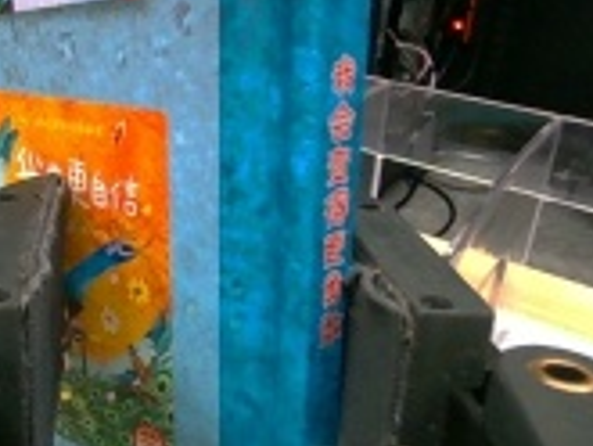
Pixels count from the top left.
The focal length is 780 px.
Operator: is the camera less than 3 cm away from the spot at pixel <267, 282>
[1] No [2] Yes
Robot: 1
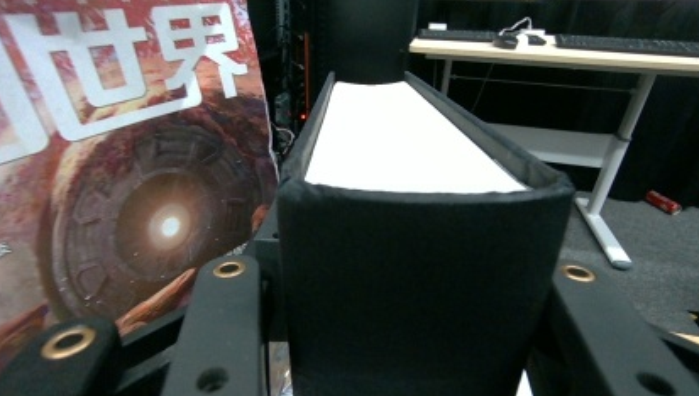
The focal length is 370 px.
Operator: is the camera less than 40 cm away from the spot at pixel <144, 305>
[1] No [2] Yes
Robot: 2
